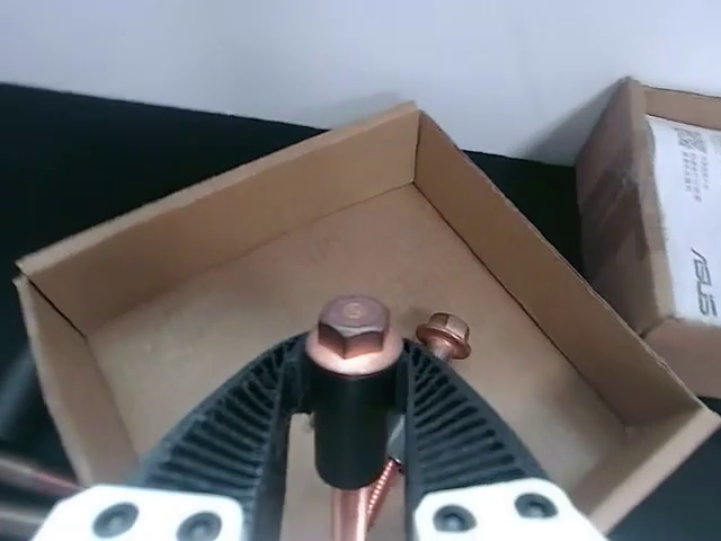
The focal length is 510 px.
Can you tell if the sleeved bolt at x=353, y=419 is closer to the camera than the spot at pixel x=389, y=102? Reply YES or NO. YES
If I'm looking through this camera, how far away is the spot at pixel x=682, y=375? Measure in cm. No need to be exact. 18 cm
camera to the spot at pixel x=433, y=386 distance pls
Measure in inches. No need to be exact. 4 in
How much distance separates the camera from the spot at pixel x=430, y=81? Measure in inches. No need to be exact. 9 in
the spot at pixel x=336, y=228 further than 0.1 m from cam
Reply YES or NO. YES
